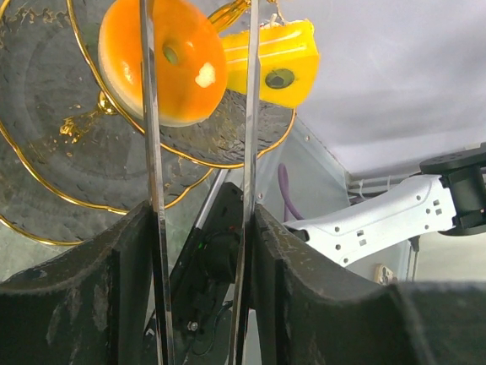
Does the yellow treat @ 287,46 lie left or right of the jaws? right
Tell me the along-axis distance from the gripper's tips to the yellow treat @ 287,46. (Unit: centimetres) 9.4 cm
